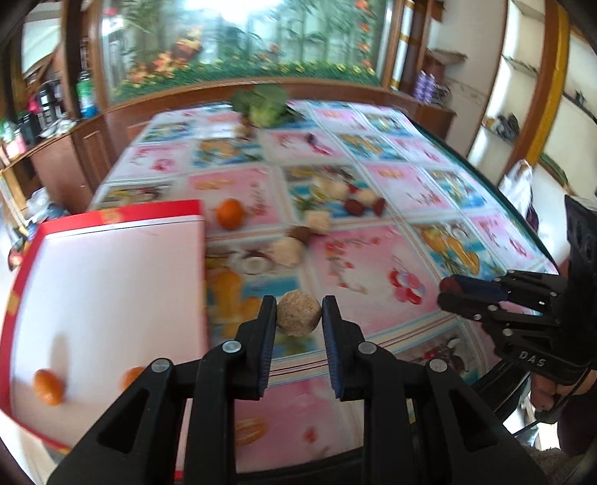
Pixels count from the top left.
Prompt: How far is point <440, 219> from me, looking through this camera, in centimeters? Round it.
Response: About 31 cm.

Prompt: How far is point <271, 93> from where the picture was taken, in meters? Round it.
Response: The camera is 0.43 m from point <271, 93>.

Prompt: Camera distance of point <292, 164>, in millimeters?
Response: I'd estimate 364 mm.

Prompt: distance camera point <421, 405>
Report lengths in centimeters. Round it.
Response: Estimated at 5 cm.

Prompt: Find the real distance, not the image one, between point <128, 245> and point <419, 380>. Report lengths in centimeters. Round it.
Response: Close to 28 cm.

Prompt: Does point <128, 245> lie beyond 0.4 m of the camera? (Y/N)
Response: N

